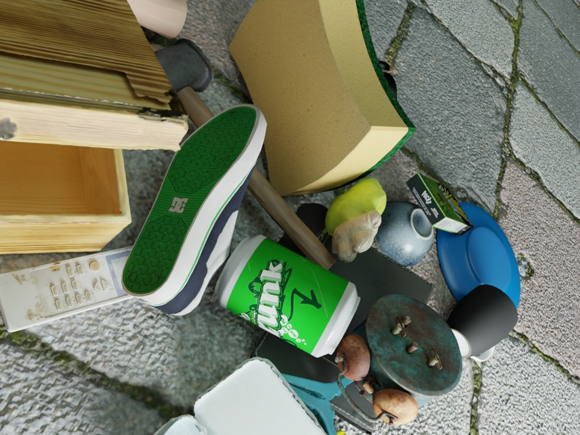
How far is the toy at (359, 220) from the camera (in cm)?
67.1
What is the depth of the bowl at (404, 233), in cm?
82.8
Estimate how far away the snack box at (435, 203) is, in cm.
86.7
